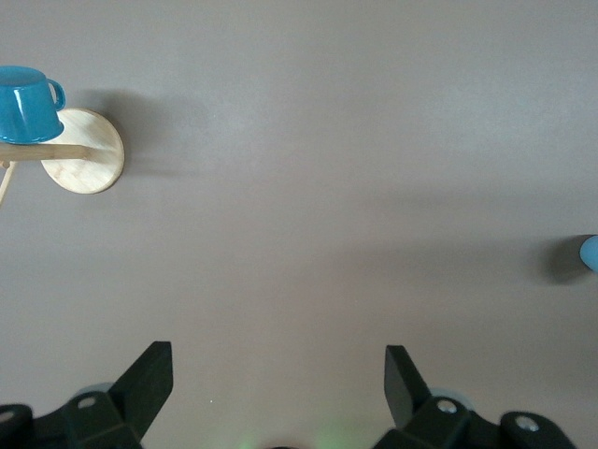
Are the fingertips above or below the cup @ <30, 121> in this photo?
In the photo, the fingertips are below the cup @ <30, 121>.
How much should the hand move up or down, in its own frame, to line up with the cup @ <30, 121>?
Shift 17 cm up.
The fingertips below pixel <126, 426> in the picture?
No.
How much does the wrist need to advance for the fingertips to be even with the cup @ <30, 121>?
27 cm.
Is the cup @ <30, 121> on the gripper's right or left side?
Confirmed: left.
